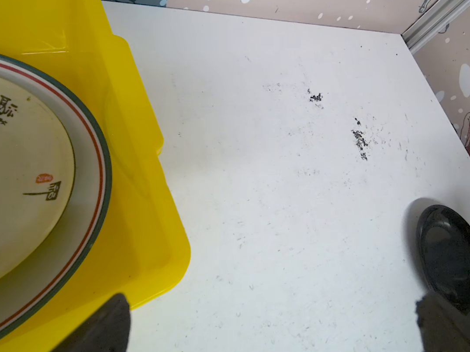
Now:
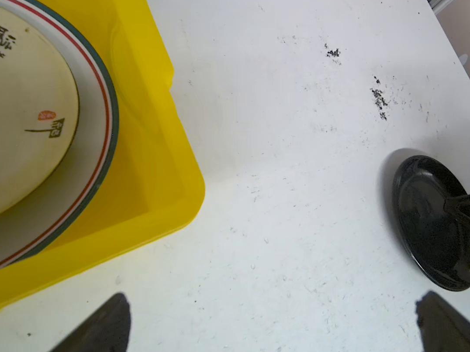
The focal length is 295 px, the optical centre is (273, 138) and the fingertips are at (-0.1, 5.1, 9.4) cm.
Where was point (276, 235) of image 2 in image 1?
[261, 281]
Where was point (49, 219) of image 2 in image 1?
[43, 280]
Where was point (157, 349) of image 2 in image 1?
out of view
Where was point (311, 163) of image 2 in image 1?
[295, 207]
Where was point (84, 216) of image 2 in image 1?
[77, 275]
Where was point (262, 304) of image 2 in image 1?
out of view
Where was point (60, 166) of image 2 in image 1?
[56, 228]
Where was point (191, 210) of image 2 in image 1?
[180, 272]
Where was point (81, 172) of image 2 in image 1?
[75, 232]
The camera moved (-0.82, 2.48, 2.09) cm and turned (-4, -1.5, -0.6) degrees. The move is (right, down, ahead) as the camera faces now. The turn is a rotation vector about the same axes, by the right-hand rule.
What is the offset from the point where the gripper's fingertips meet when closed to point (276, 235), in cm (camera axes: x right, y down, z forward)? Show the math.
Same point in image 1: (261, 281)
Lens distortion: small, but non-square pixels can throw off triangulation
Depth by eye: about 27.4 cm
Right of the camera: about 0.3 cm
Down from the camera: about 8.5 cm
From the fingertips = (right, down, depth) - fingertips = (0.3, 8.5, 27.4) - (-0.1, 5.1, 9.4) = (0.4, 3.4, 18.0) cm
Would the fingertips close on that exact spot? no
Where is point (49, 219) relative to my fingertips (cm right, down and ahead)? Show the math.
Same point in image 1: (43, 280)
Lens distortion: small, but non-square pixels can throw off triangulation
Depth by eye: about 17.7 cm
Right of the camera: about -13.5 cm
Down from the camera: about 4.6 cm
From the fingertips = (right, down, depth) - fingertips = (-13.5, 4.6, 17.7) - (-0.1, 5.1, 9.4) = (-13.4, -0.5, 8.3) cm
Would the fingertips close on that exact spot? no
